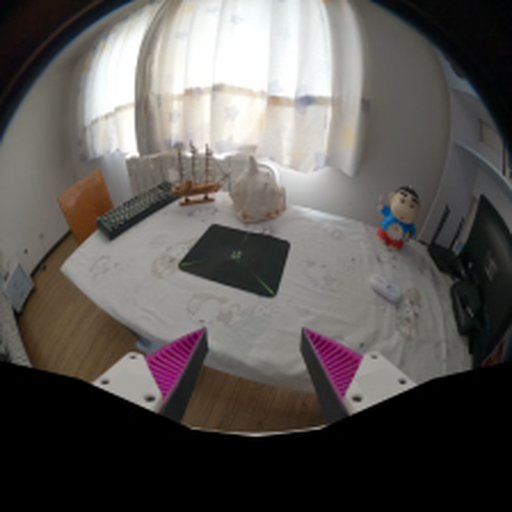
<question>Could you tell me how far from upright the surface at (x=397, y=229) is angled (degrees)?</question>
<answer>2 degrees.</answer>
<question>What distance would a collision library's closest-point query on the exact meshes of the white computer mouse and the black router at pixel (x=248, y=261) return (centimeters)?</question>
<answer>23.1 cm.</answer>
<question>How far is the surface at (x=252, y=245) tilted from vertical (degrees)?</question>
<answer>90 degrees.</answer>
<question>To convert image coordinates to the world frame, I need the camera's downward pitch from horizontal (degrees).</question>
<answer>44 degrees.</answer>
